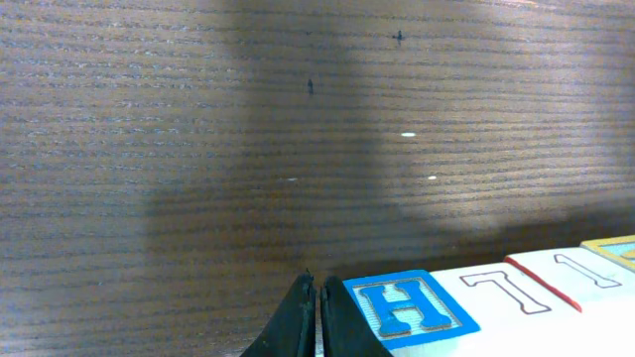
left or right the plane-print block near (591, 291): Right.
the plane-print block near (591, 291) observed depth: 10 cm.
